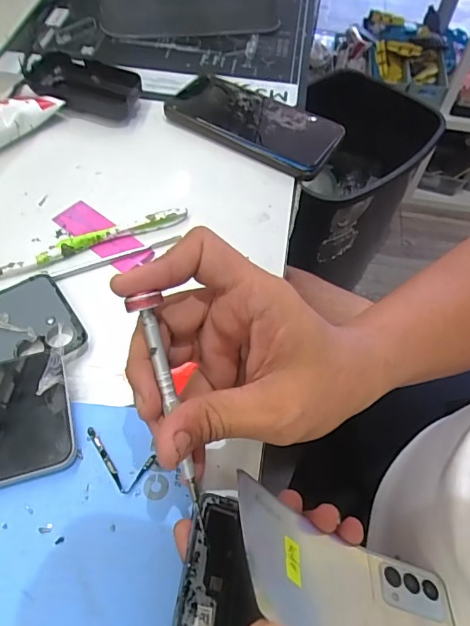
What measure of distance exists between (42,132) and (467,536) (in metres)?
0.486

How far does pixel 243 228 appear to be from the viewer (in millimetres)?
391

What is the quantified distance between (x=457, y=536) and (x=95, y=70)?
52.2 centimetres

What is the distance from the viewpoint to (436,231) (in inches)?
55.74

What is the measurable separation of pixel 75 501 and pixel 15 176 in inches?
11.77

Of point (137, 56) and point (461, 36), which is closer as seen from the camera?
point (137, 56)

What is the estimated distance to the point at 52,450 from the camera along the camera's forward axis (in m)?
0.266

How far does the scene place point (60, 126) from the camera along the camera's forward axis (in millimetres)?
471

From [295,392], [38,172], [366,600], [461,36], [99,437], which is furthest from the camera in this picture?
[461,36]

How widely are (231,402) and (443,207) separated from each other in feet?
4.759

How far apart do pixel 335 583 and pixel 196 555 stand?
0.076 m

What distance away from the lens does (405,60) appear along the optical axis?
1294mm

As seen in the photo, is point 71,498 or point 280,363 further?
point 71,498

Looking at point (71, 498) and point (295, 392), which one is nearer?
point (295, 392)

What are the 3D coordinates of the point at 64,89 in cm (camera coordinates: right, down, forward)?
(-17.7, -23.2, 48.8)

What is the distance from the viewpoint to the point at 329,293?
0.637 metres

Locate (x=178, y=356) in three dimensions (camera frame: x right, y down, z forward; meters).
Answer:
(-0.030, 0.023, 0.252)

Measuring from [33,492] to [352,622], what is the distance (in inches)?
7.19

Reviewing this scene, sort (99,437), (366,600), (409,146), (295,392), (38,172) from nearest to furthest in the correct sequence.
(295,392)
(366,600)
(99,437)
(38,172)
(409,146)

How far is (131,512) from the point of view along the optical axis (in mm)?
261

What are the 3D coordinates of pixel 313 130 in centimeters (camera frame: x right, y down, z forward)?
(7.3, -17.1, 44.3)

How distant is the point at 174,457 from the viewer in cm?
19.8

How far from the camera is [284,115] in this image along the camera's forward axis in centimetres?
45.5
